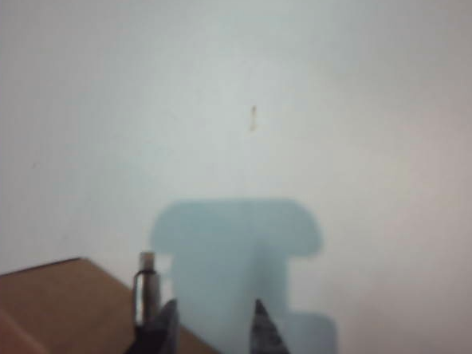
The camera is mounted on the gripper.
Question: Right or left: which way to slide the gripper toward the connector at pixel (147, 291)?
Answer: To grasp the connector at pixel (147, 291), the jaws have to slide left.

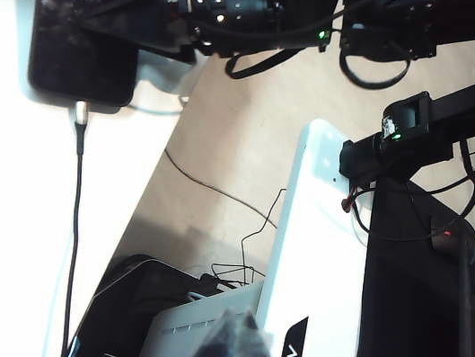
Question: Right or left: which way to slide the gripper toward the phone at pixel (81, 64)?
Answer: To grasp the phone at pixel (81, 64), the jaws have to slide left.

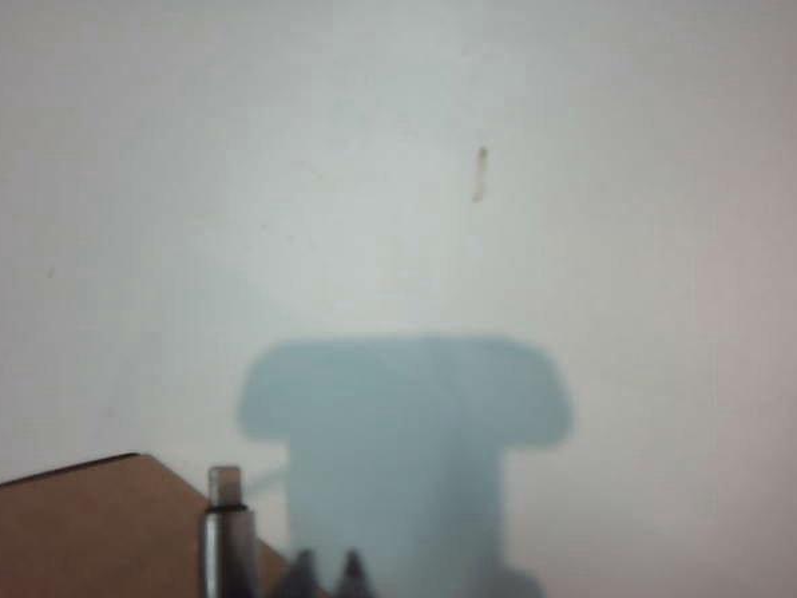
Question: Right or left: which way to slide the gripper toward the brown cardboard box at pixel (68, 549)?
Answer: To grasp the brown cardboard box at pixel (68, 549), the jaws have to slide left.

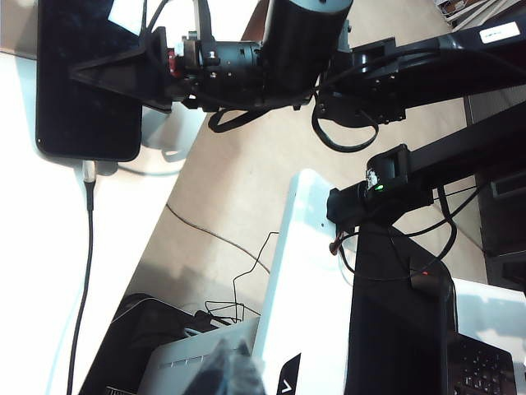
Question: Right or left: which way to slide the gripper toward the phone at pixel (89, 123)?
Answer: To grasp the phone at pixel (89, 123), the jaws have to slide left.

